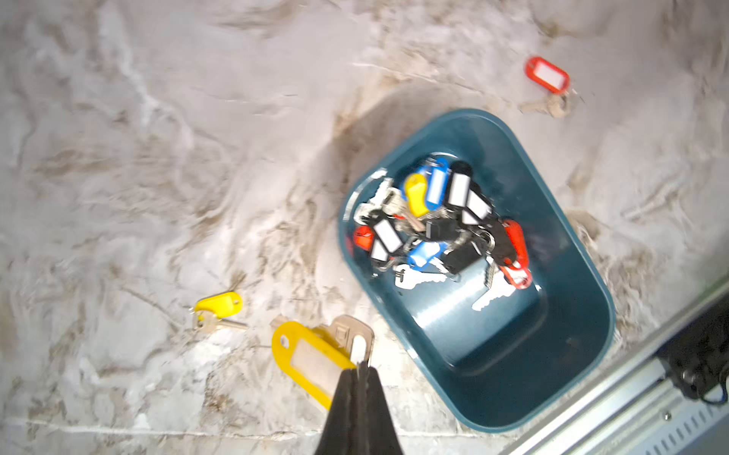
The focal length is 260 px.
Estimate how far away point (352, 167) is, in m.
0.263
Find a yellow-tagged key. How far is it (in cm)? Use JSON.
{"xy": [416, 184], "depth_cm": 24.5}
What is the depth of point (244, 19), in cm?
24.6
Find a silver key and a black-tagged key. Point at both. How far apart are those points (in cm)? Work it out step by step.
Silver key: pixel (408, 277), depth ≈ 26.9 cm
Black-tagged key: pixel (441, 228), depth ≈ 26.1 cm
Offset in the image plane ≈ 5.8 cm
Depth offset = 26.9 − 26.1 = 0.8 cm
Total distance = √(offset in the image plane² + depth offset²) = √(5.8² + 0.8²) = 5.9 cm
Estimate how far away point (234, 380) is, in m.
0.273
